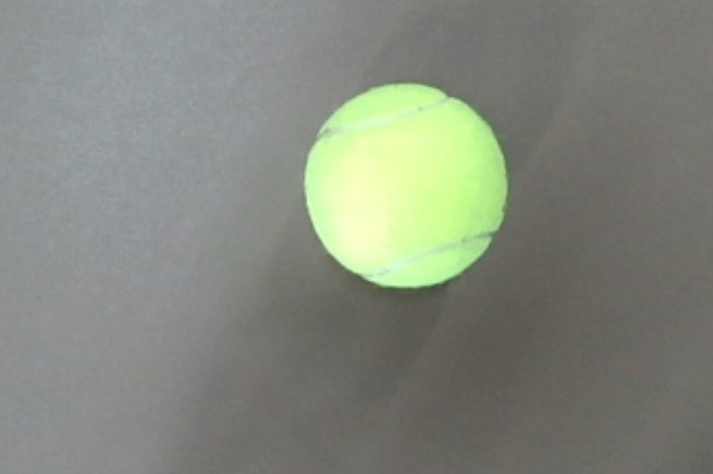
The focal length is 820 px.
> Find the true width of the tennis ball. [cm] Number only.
6.3
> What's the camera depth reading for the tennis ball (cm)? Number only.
24.9
